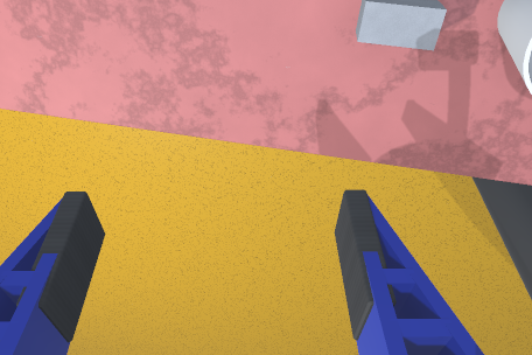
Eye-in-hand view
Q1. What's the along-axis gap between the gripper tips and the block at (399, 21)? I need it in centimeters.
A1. 21.8

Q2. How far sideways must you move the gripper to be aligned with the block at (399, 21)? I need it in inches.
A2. right by 4.8

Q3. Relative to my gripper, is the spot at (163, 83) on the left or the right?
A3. left

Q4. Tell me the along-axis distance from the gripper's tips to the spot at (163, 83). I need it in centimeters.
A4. 26.6

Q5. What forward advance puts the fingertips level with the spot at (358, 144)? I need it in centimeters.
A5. 22.4

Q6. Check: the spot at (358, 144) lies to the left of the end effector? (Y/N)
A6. N

